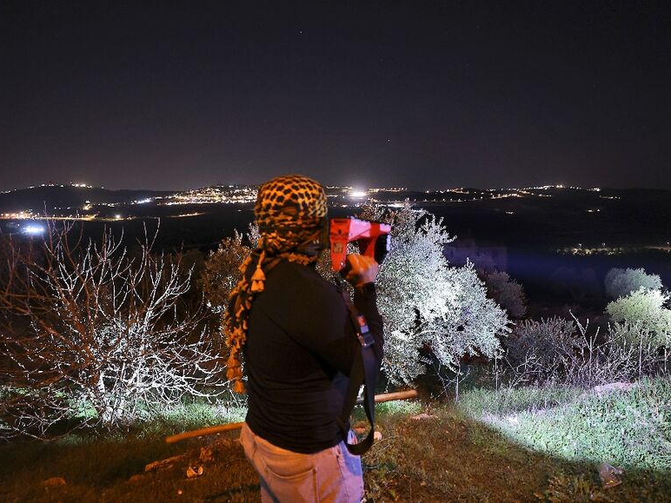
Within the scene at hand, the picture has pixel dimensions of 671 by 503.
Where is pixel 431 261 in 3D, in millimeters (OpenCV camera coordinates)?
(2944, 295, 14307)

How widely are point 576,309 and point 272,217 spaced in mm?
34162

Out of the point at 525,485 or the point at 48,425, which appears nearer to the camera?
the point at 525,485

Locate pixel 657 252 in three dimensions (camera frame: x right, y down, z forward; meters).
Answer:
(39.68, 0.12, 57.30)

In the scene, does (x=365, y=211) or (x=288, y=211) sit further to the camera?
(x=365, y=211)

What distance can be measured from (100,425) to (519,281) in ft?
134

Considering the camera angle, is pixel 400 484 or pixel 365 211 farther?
pixel 365 211

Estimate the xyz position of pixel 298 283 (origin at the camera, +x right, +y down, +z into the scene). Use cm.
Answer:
(-14, 12, 176)

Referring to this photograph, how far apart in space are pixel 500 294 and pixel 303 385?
1109 inches

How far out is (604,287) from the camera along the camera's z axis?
39.5 m

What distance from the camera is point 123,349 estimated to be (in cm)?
807

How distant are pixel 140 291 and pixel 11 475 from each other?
10.6 meters

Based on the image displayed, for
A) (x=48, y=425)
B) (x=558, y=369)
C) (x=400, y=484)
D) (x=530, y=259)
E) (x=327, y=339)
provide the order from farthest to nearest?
(x=530, y=259)
(x=558, y=369)
(x=48, y=425)
(x=400, y=484)
(x=327, y=339)

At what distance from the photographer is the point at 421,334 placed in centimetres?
1532

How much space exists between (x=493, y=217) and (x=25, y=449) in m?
79.1

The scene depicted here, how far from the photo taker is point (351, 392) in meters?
1.81

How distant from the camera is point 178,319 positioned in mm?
16745

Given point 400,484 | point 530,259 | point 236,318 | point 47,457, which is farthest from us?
point 530,259

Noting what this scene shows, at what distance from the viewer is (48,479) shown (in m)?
5.16

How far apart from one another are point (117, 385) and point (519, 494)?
21.7 feet

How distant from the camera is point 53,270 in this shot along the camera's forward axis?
301 inches

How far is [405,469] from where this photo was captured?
16.3 feet

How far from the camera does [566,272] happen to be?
145 feet
